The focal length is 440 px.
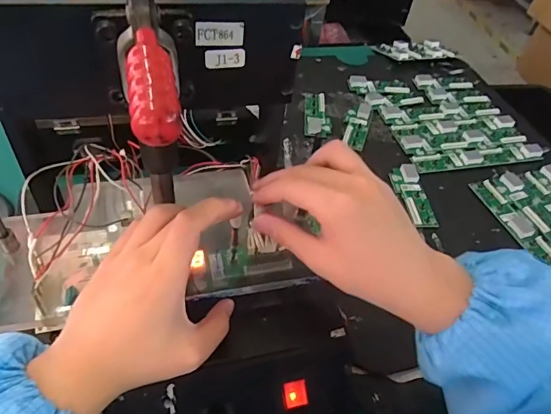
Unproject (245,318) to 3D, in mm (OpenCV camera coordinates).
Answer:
(-25, 90, 361)

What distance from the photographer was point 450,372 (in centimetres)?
27.3

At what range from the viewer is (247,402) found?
35.6 cm

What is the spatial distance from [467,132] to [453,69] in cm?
19.1

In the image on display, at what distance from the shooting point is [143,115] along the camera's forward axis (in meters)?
0.177

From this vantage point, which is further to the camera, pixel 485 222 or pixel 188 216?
pixel 485 222

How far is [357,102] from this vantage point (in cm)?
68.7

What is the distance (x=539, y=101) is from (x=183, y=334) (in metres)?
1.130

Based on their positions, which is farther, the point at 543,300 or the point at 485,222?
the point at 485,222

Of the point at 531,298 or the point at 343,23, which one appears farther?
the point at 343,23

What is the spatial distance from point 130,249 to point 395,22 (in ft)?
6.170

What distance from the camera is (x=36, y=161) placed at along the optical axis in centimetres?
32.7

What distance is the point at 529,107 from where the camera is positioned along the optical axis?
1.104m

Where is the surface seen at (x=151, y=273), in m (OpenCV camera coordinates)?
(-0.074, 0.039, 0.264)

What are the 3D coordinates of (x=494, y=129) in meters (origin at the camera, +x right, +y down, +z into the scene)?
(0.331, -0.117, 0.671)

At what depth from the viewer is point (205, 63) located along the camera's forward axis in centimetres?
29.3

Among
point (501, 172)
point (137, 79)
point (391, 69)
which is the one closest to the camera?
point (137, 79)

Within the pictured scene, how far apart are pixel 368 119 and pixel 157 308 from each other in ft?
1.590

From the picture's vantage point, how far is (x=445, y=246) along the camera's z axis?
20.22 inches

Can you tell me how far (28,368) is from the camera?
257 millimetres

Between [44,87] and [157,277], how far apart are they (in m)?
0.144

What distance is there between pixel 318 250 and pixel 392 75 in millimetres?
562

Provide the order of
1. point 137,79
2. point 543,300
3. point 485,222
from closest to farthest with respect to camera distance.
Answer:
1. point 137,79
2. point 543,300
3. point 485,222
